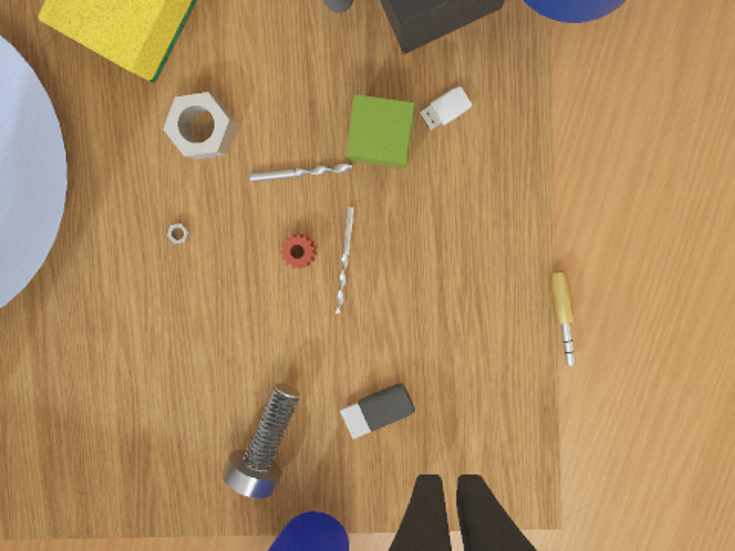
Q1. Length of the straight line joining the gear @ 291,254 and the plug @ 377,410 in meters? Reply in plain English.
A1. In the real scene, the gear @ 291,254 and the plug @ 377,410 are separated by 0.121 m, point to point.

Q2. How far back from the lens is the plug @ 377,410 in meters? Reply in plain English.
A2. Looking through the camera, the plug @ 377,410 is about 0.426 m away.

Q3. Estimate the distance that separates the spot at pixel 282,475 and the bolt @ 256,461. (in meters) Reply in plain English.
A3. The Euclidean distance from the spot at pixel 282,475 to the bolt @ 256,461 measures 0.035 m.

